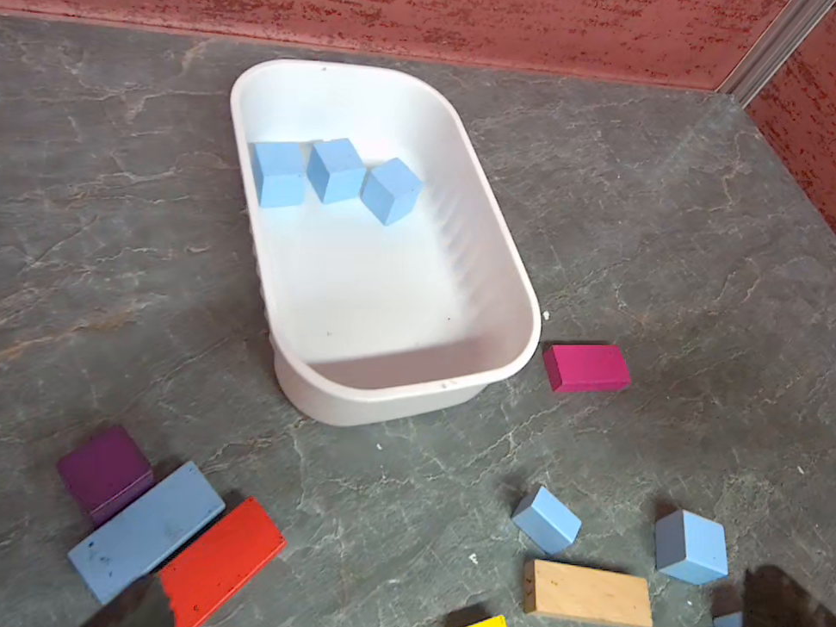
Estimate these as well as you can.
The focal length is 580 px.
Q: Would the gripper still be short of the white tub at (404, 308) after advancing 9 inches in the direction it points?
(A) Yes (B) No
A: A
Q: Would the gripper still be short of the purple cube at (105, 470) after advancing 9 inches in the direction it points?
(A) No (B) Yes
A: A
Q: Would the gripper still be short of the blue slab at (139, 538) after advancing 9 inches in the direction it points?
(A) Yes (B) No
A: B
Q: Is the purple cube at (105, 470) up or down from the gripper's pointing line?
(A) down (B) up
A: A
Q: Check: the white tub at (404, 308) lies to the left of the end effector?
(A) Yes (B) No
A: A
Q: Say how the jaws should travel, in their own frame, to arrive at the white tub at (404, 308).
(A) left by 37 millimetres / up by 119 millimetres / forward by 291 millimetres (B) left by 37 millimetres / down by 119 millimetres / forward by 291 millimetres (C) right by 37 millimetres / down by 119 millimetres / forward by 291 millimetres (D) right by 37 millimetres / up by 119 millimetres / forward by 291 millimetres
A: B
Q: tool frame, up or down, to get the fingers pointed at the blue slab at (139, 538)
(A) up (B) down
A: B
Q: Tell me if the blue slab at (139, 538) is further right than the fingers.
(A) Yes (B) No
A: B
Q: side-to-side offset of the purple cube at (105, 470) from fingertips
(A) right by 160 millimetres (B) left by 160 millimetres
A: B
